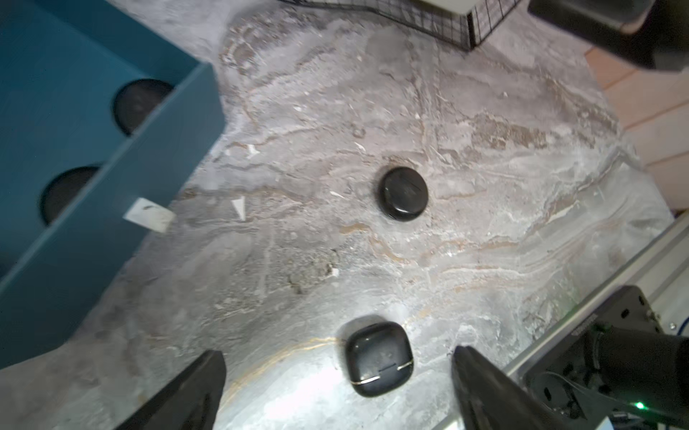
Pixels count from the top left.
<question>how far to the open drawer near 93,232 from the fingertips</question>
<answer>Distance is 5.4 in.</answer>
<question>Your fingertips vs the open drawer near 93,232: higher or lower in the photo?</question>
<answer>In the photo, the fingertips appear lower than the open drawer near 93,232.</answer>
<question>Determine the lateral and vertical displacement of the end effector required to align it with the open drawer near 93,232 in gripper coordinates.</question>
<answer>You'd move 5.0 in to the left and 1.1 in up.</answer>
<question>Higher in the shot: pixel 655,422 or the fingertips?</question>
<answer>In the shot, the fingertips appear higher than pixel 655,422.</answer>
